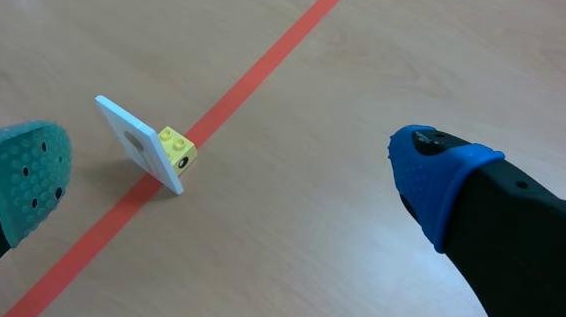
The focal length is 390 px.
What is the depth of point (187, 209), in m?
0.318
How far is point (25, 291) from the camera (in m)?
0.288
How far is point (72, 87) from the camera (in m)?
0.390
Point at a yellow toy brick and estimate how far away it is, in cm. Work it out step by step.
Pixel: (179, 149)
Edge pixels: (167, 127), (188, 164)
Span in pixels = sqrt((188 - 167)^2 + (164 - 127)^2) = 43 px
Physical span: about 3.6 cm
Depth = focal length * physical span / span in pixels = 390 * 3.6 / 43 = 32.7 cm
